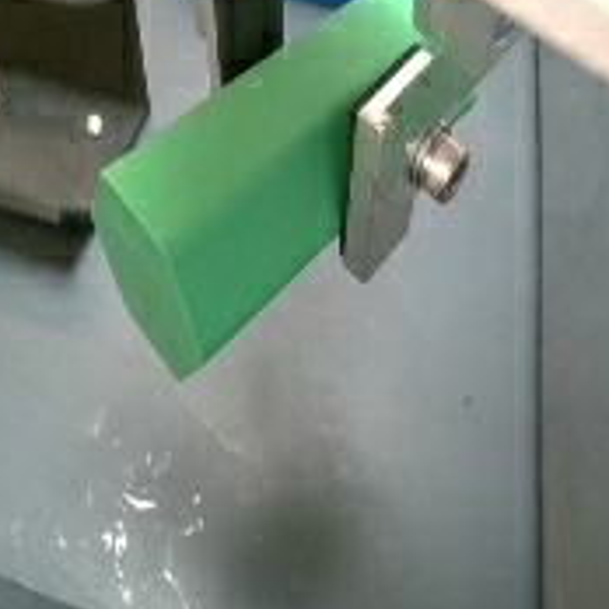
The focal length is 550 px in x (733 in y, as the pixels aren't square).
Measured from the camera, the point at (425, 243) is 32.0 centimetres away.
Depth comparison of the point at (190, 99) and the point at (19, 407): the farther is the point at (190, 99).
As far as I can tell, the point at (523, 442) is 27.0 centimetres from the camera.
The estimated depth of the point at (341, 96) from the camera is 12.1 centimetres.
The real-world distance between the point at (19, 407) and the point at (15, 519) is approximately 4.2 centimetres.
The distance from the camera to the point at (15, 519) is 23.5 centimetres.
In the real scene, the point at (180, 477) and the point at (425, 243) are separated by 16.9 centimetres, point to point.
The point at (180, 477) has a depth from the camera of 25.0 centimetres.
